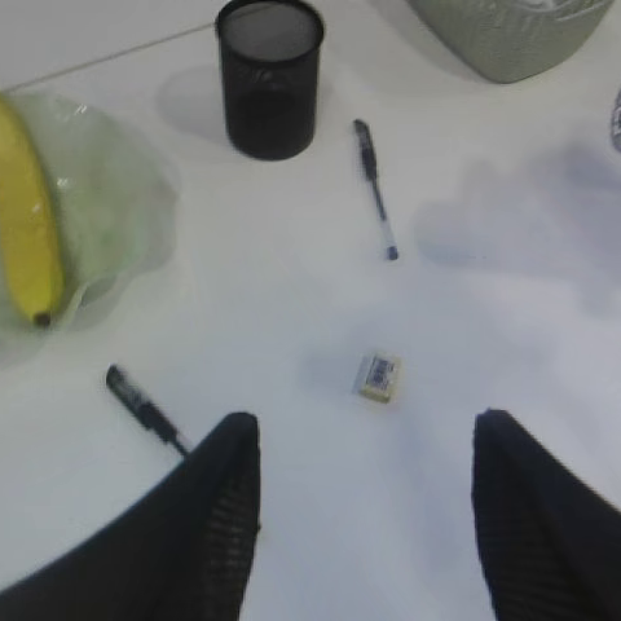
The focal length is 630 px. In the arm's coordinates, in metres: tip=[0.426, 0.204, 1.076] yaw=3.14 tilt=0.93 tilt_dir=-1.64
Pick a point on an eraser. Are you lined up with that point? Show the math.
Eraser: pixel (378, 375)
Spot straight below the gripper: (312, 617)
Error right in the picture ≈ 0.040 m
Error up in the picture ≈ 0.150 m
Picture right, in the arm's axes = (cos(yaw), sin(yaw)) = (cos(3.14), sin(3.14)) = (-1.000, 0.002)
Picture up, in the arm's axes = (-sin(yaw), cos(yaw)) = (-0.002, -1.000)
Move = error right × picture right + error up × picture up = 0.040 × (-1.000, 0.002) + 0.150 × (-0.002, -1.000) = (-0.040, -0.150) m
Goal = tip + move = (0.426, 0.204) + (-0.040, -0.150) = (0.386, 0.054) m
Distance to move = √((-0.040)² + (-0.150)²) = 0.155 m
Lined up (within 0.02 m)? 0.155 ≥ 0.02, so no
